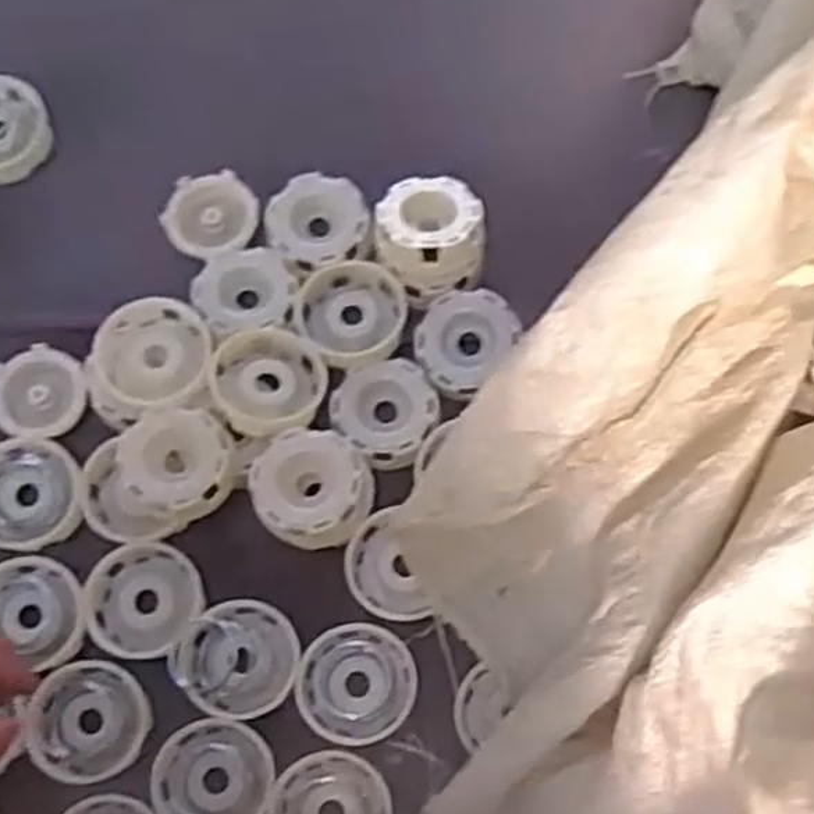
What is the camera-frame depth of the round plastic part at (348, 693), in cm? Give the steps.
Opposite edges: (355, 623), (355, 748)
Real span parallel to the image plane ≈ 6.7 cm
Apparent span = 748 - 623 = 125 px
Focal length ≈ 990 px
Distance from the camera = focal length * real span / apparent span = 990 * 6.7 / 125 = 53.1 cm
